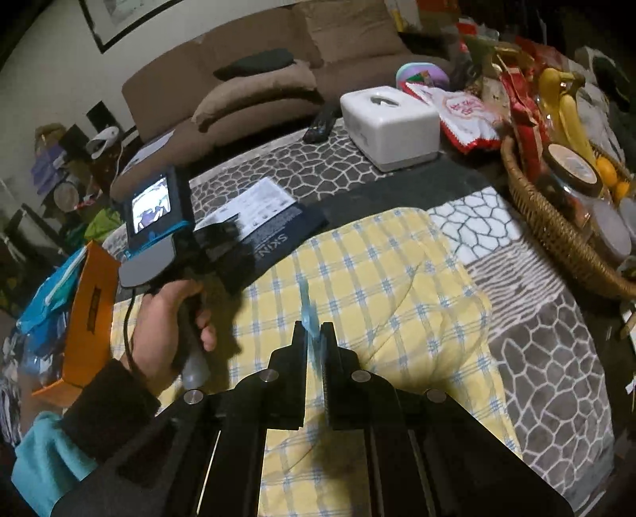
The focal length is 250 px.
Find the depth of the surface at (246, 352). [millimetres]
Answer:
About 244 millimetres.
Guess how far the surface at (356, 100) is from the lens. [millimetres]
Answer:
Its depth is about 340 millimetres.
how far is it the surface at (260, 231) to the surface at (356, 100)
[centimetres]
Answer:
About 27.3 centimetres apart.
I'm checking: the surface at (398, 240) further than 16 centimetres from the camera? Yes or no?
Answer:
Yes
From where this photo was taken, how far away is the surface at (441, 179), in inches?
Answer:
The camera is 12.4 inches from the surface at (441, 179).
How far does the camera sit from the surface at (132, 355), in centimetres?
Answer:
15.1 centimetres from the camera.
